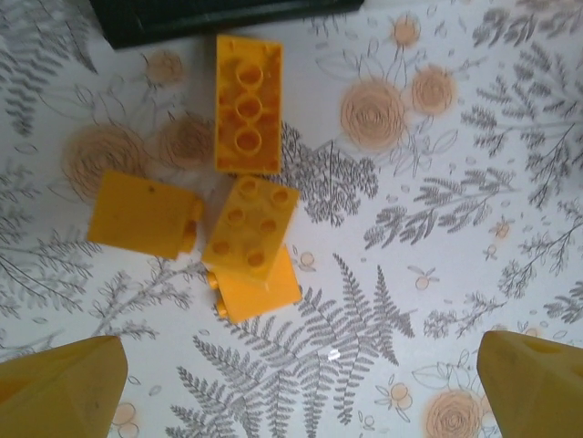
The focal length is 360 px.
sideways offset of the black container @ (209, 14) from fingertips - left 39 mm
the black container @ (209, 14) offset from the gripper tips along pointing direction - 109 mm
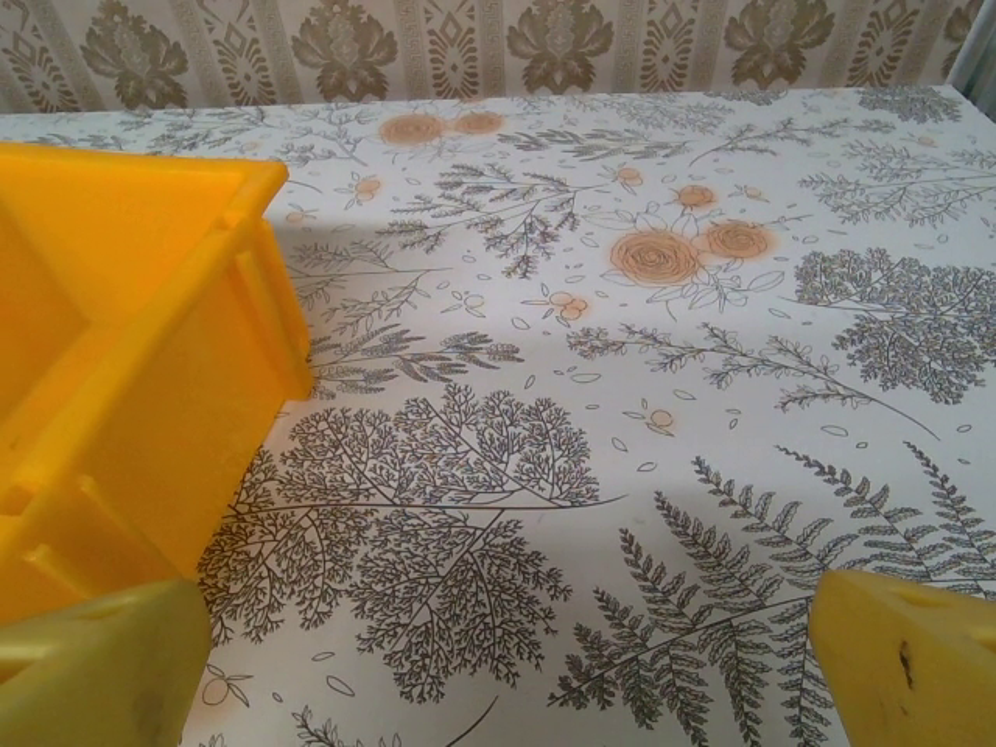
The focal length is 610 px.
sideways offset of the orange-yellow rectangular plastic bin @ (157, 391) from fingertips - left 84 mm
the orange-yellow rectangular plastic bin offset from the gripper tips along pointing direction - 62 mm
